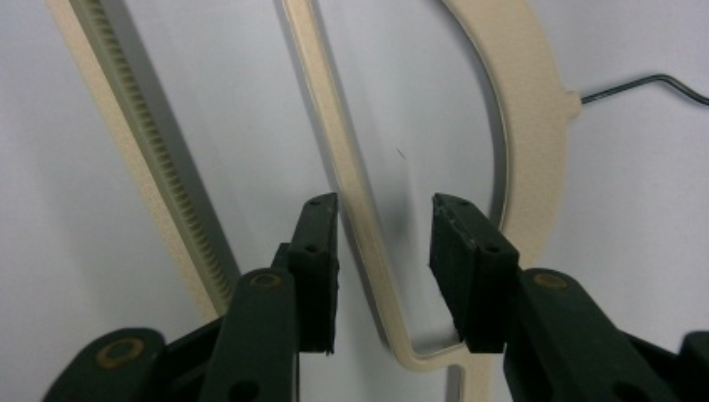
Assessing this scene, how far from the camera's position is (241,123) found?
10.9cm

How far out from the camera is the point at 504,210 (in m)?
0.12

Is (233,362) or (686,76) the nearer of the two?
(233,362)

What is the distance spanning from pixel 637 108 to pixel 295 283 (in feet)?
0.40

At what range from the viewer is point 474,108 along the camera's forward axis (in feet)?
0.37

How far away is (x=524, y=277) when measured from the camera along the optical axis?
0.218 ft

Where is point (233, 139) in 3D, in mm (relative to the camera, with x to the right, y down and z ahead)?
(-37, -18, 111)

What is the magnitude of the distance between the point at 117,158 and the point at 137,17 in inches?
1.62

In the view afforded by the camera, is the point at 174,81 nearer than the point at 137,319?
Yes

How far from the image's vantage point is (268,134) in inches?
4.36

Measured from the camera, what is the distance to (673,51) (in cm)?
11.0

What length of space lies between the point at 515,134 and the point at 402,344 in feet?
0.27

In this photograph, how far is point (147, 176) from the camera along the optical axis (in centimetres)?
10.7

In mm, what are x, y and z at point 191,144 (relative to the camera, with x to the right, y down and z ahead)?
(-49, -17, 110)

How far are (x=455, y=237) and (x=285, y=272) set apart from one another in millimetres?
37

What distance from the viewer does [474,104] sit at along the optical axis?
0.366ft

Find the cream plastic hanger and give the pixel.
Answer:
[351, 176]
